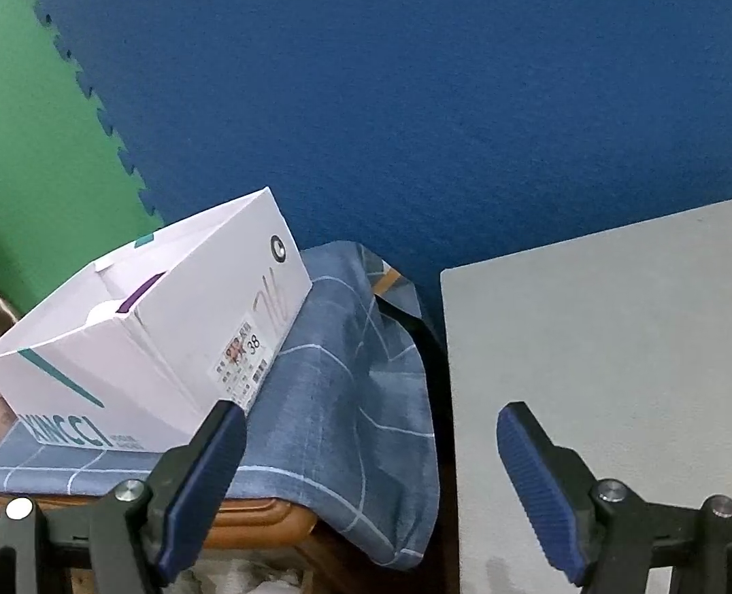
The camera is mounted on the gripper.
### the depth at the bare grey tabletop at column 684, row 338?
I'd estimate 23.2 centimeters.

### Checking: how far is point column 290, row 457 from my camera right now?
Depth: 23.6 centimeters.

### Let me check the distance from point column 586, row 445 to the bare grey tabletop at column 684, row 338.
Looks like 11.8 centimeters.

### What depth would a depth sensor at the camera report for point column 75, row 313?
The camera is 42.6 centimeters from point column 75, row 313.

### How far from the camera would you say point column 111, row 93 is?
About 47.8 centimeters.

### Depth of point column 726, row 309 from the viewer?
23.1 centimeters from the camera.

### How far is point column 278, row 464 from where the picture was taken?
22.9 centimeters.

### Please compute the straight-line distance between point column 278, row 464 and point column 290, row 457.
~1.0 centimeters

